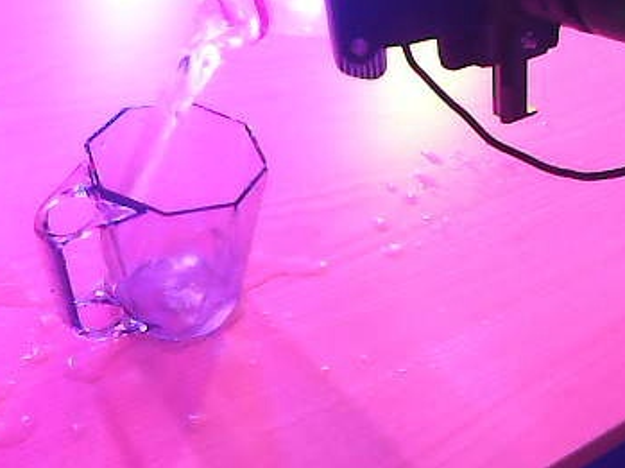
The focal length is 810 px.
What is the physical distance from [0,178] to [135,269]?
0.17 metres

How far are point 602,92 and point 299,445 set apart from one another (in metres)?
0.43

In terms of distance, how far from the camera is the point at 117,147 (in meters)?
0.40

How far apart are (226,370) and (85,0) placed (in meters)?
0.37

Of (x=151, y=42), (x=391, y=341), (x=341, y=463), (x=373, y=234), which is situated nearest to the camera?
(x=341, y=463)

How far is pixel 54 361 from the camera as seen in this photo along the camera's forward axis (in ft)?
1.39

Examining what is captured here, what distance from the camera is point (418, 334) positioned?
0.46m

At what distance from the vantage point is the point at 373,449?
40.8 cm

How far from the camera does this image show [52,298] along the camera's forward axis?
45.2 centimetres

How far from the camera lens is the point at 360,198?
0.54 metres

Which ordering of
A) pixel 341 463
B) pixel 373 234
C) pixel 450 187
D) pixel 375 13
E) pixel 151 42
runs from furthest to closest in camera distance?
pixel 151 42, pixel 450 187, pixel 373 234, pixel 341 463, pixel 375 13

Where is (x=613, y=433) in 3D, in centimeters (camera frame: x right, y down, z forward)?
(16.6, 11.0, 43.6)

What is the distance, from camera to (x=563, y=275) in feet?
1.68

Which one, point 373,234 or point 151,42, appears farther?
point 151,42

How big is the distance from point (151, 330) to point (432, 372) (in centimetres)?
15.3

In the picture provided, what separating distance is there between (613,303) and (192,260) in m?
0.27

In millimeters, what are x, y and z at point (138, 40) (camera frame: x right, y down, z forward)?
(-130, -146, 635)

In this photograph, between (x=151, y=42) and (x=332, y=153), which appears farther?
(x=151, y=42)

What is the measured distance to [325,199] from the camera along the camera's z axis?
0.54m

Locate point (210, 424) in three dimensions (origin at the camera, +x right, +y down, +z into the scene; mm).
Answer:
(-50, 94, 408)

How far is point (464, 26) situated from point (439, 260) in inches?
7.30

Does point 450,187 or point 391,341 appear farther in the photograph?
point 450,187

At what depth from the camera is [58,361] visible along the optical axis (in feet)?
1.39
